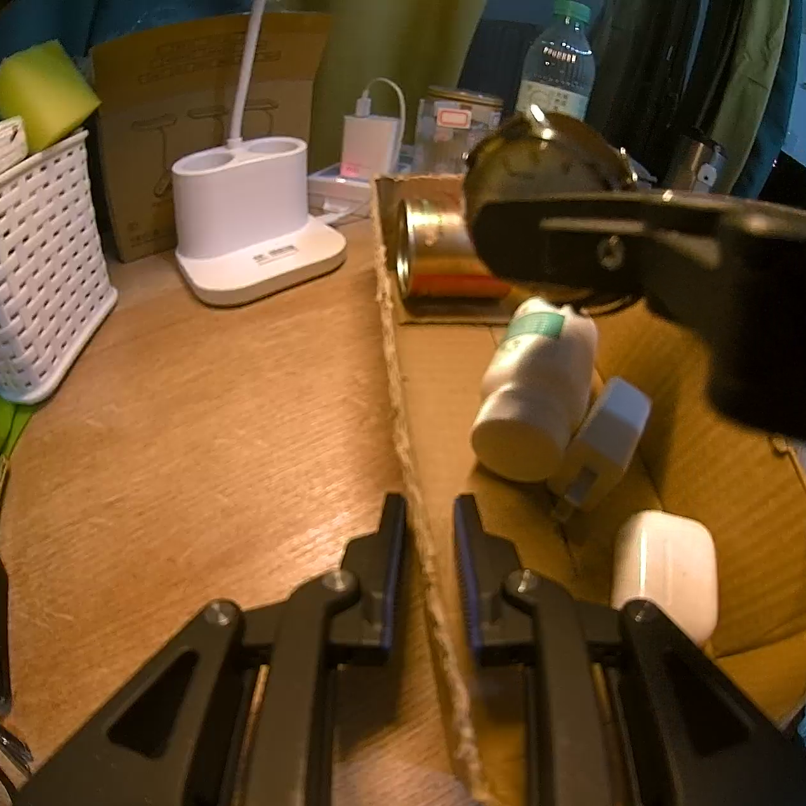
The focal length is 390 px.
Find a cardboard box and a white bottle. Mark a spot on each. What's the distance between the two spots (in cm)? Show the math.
Cardboard box: pixel (721, 474), depth ~ 11.8 cm
White bottle: pixel (535, 388), depth ~ 12.9 cm
Offset in the image plane ~ 8.5 cm
Depth offset = 12.9 - 11.8 = 1.1 cm
Distance = sqrt(offset in the image plane**2 + depth offset**2) = sqrt(8.5**2 + 1.1**2) = 8.6 cm
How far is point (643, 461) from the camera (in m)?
0.162
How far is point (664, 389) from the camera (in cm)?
15.1
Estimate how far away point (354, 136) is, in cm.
25.0
